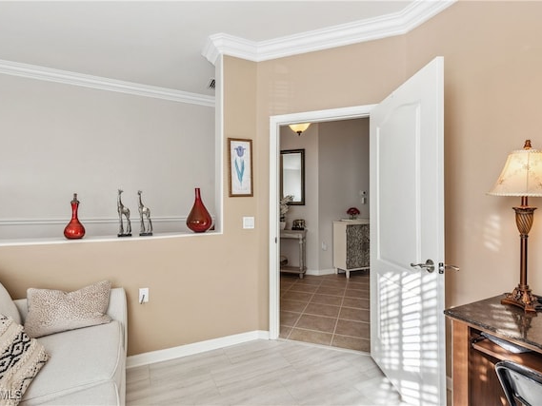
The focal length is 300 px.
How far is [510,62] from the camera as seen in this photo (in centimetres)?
163

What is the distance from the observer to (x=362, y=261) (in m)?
4.86

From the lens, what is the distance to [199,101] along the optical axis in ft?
13.0

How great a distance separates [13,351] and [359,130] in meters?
5.07

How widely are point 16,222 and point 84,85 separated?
64.9 inches

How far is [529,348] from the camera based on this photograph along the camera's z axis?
1.06m

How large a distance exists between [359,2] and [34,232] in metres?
3.71

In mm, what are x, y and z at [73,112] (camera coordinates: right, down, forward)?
(-2218, -1016, 3255)

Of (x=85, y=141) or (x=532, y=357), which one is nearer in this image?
(x=532, y=357)

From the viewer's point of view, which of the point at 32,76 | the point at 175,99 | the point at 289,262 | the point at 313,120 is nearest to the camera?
the point at 313,120

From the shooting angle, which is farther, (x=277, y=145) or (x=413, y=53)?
(x=277, y=145)

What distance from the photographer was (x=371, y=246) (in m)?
2.34

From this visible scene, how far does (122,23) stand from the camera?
228cm

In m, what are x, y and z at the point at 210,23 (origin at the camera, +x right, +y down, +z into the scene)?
(-0.48, -1.41, 2.31)

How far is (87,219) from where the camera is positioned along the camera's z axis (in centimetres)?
332

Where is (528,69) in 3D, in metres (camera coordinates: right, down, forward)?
(1.30, -0.68, 1.55)

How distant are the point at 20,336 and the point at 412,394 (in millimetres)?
2162

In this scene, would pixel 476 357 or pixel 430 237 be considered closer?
pixel 476 357

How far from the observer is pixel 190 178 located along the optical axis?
3.98 metres

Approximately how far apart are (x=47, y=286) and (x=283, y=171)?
3.75 metres

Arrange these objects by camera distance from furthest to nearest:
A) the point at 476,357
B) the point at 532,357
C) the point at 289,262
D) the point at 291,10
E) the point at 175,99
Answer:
the point at 289,262, the point at 175,99, the point at 291,10, the point at 476,357, the point at 532,357

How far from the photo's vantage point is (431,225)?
162 centimetres

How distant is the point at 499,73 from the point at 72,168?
12.6ft
